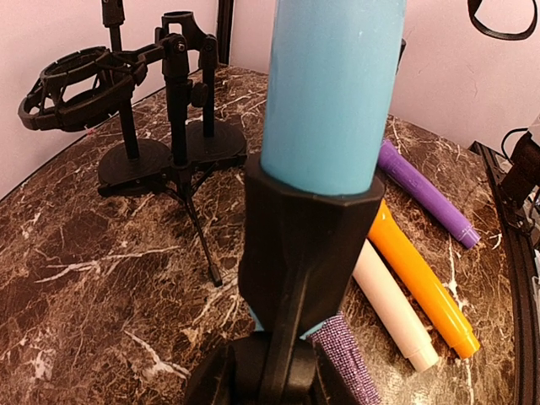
### Out of the surface at (44, 234) and the surface at (72, 181), which is closer in?
surface at (44, 234)

### depth check: the surface at (117, 207) vs the surface at (476, 106), which is farther
surface at (476, 106)

### Ranking the surface at (147, 49) and the surface at (21, 166) by distance from the camera, which comes out farther?
surface at (21, 166)

